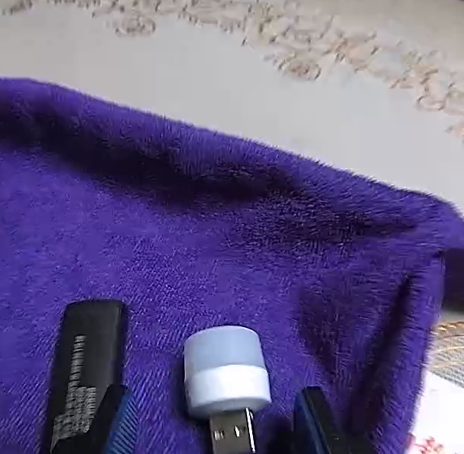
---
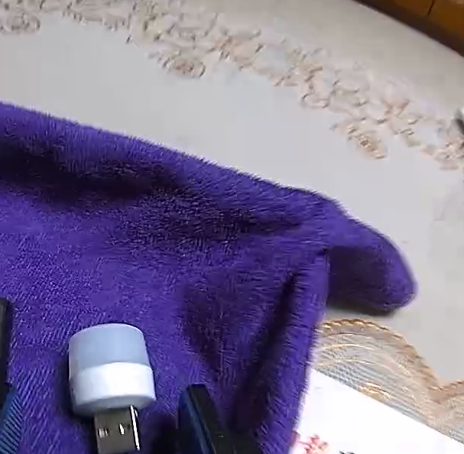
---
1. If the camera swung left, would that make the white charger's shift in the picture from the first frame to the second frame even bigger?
no
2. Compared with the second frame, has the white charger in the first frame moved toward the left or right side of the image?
right
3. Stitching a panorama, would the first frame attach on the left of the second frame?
yes
